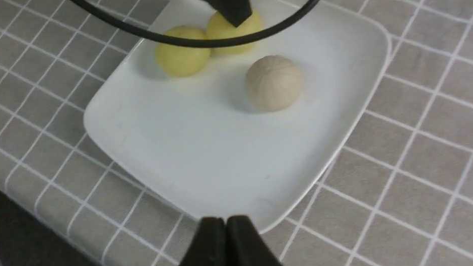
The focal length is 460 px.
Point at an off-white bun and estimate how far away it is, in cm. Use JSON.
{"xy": [274, 75], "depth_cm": 40.9}
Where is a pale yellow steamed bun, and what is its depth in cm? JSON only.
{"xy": [181, 60], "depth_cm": 45.0}
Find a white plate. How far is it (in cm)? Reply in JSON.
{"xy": [232, 161], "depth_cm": 43.1}
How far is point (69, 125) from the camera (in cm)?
51.4
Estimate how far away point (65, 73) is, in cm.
55.1
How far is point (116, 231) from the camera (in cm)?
44.6
